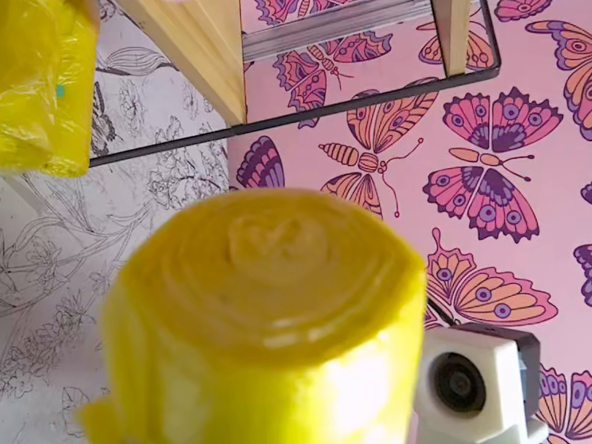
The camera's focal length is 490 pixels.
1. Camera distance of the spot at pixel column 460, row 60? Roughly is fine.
It's roughly 34 centimetres from the lens.
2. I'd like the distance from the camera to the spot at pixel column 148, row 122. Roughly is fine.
The depth is 60 centimetres.
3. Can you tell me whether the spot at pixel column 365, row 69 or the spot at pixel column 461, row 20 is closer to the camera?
The spot at pixel column 461, row 20 is nearer.
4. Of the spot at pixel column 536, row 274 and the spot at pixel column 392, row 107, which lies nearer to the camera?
The spot at pixel column 536, row 274 is closest.
